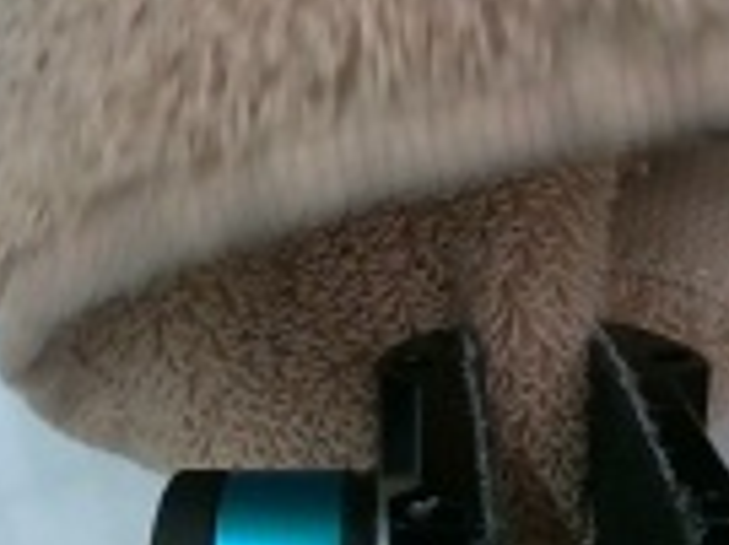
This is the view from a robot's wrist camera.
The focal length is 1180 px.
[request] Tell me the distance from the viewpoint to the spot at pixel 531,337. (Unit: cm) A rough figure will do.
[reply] The distance from the camera to the spot at pixel 531,337 is 10 centimeters.
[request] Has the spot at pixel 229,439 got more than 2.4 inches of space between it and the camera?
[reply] yes
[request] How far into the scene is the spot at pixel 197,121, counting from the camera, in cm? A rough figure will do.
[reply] The depth of the spot at pixel 197,121 is 8 centimeters.
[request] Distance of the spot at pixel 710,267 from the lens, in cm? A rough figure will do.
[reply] Seen from the camera, the spot at pixel 710,267 lies at a depth of 11 centimeters.
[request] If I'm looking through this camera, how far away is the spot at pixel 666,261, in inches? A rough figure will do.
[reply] Seen from the camera, the spot at pixel 666,261 lies at a depth of 4 inches.
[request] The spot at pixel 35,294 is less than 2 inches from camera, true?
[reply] no
